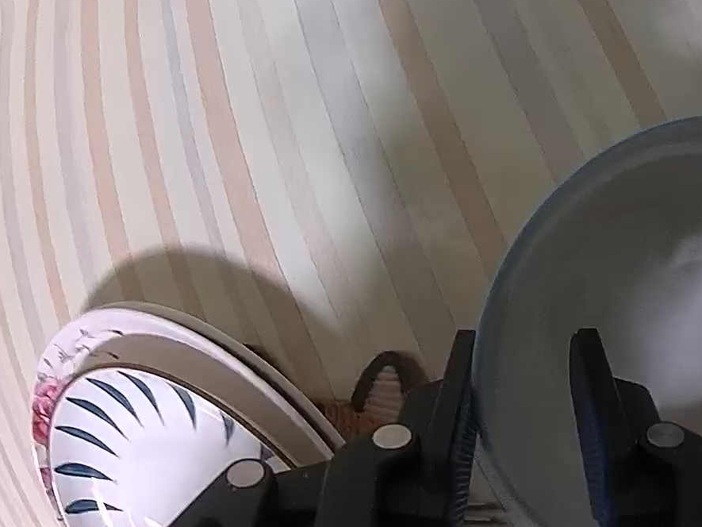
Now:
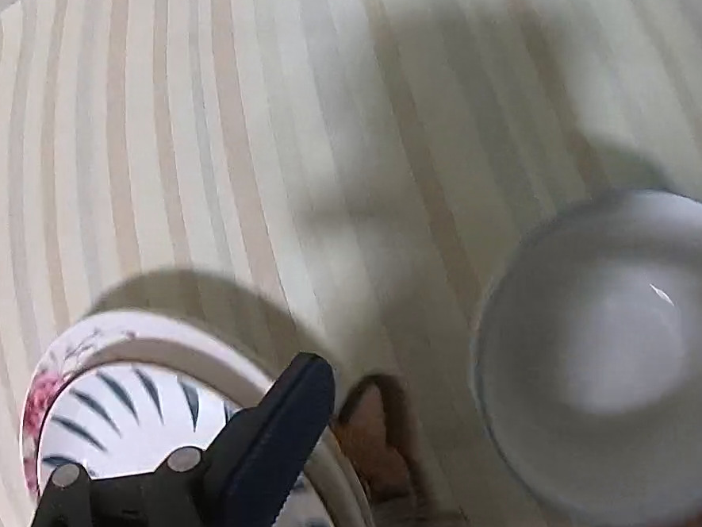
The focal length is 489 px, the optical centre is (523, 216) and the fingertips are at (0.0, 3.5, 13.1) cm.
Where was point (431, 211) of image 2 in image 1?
[446, 159]
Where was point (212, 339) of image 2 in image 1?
[195, 336]
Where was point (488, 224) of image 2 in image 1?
[515, 170]
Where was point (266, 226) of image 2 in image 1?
[256, 193]
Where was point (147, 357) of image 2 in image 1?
[132, 360]
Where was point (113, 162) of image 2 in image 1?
[93, 142]
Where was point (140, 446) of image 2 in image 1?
[150, 450]
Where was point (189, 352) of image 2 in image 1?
[176, 349]
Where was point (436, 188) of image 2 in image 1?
[451, 131]
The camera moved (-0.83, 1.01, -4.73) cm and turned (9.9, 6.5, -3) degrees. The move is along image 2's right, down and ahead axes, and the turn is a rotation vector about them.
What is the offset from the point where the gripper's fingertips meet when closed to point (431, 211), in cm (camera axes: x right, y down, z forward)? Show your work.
Same point in image 1: (446, 159)
Lens distortion: small
With the camera's turn undone = (446, 159) rotated by (-9.9, -6.5, 3) degrees = (389, 238)
Shift in x = 389 - 431 = -42 px
Pixels from centre = 389 - 523 = -134 px
Depth = (focal length × move right - pixels from centre × move ahead) / shift = (489 × (-0.83) - (-134) × (-4.73)) / (-42) = (-405.87 - 633.82) / (-42) = -1039.69 / (-42) = 24.8 cm
Right of the camera = (x - centre x) × depth / focal length = (431 - 523) × 24.8 / 489 = -4.7 cm
Down from the camera = (y - centre y) × depth / focal length = (211 - 216) × 24.8 / 489 = -0.3 cm
Offset = (right, down, depth) - fingertips = (-4.7, -0.3, 24.8) - (0.0, 3.5, 13.1) = (-4.7, -3.8, 11.7) cm
Would the fingertips close on that exact spot? no
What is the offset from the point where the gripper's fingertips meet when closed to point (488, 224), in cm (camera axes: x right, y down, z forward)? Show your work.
Same point in image 1: (515, 170)
Lens distortion: small
With the camera's turn undone = (515, 170) rotated by (-9.9, -6.5, 3) degrees = (459, 253)
Shift in x = 459 - 488 = -29 px
Pixels from centre = 459 - 523 = -64 px
Depth = (focal length × move right - pixels from centre × move ahead) / shift = (489 × (-0.83) - (-64) × (-4.73)) / (-29) = (-405.87 - 302.72) / (-29) = -708.59 / (-29) = 24.4 cm
Right of the camera = (x - centre x) × depth / focal length = (488 - 523) × 24.4 / 489 = -1.7 cm
Down from the camera = (y - centre y) × depth / focal length = (224 - 216) × 24.4 / 489 = 0.4 cm
Offset = (right, down, depth) - fingertips = (-1.7, 0.4, 24.4) - (0.0, 3.5, 13.1) = (-1.7, -3.1, 11.3) cm
Would the fingertips close on that exact spot? no
